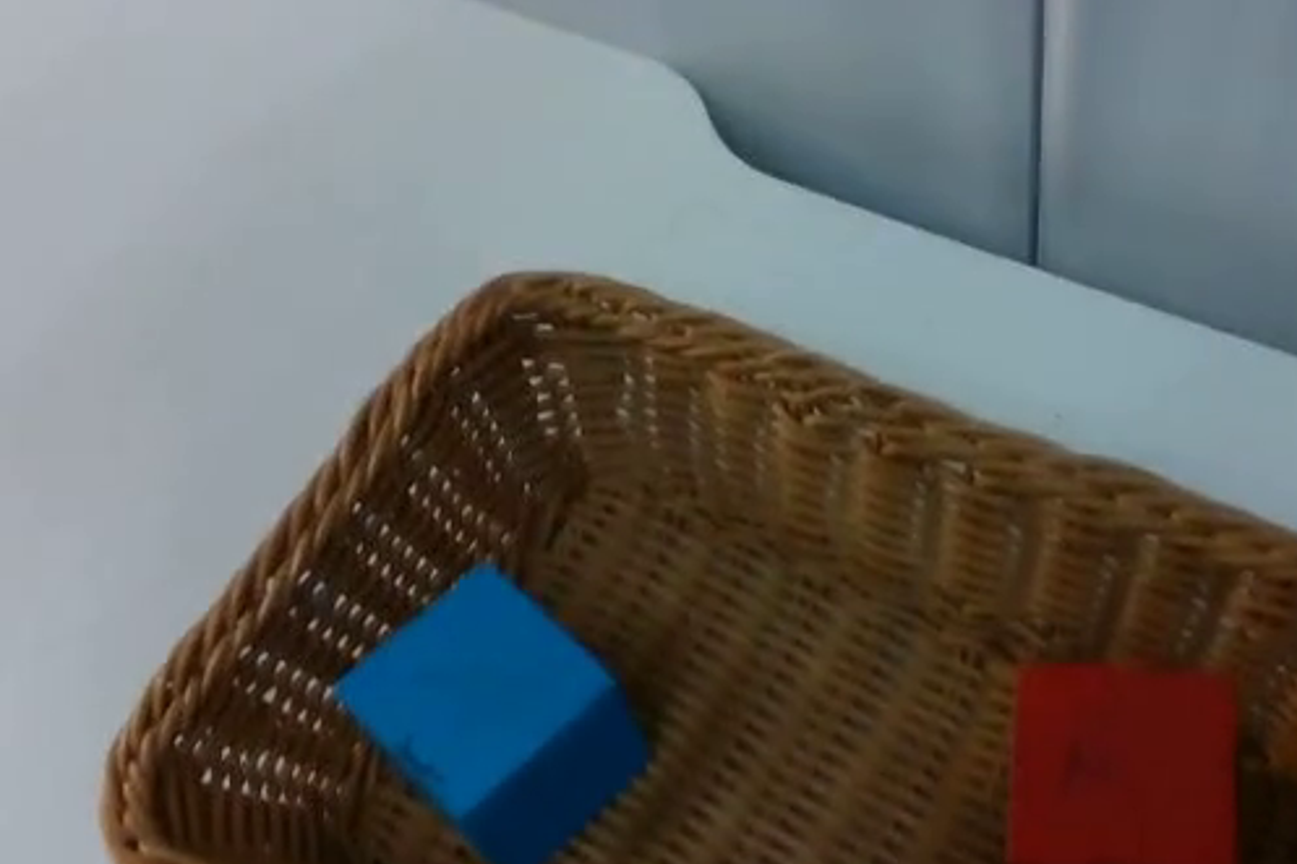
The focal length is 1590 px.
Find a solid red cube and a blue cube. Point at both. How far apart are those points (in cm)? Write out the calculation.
Solid red cube: pixel (1123, 784), depth ≈ 34.8 cm
Blue cube: pixel (502, 719), depth ≈ 37.2 cm
Difference in the image plane ≈ 14.2 cm
Depth difference = 37.2 − 34.8 = 2.4 cm
Distance = √(difference in the image plane² + depth difference²) = √(14.2² + 2.4²) = 14.4 cm
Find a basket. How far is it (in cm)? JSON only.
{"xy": [815, 567], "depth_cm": 43.9}
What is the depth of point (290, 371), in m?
0.503
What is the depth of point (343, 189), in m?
0.533
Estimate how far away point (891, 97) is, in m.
0.502
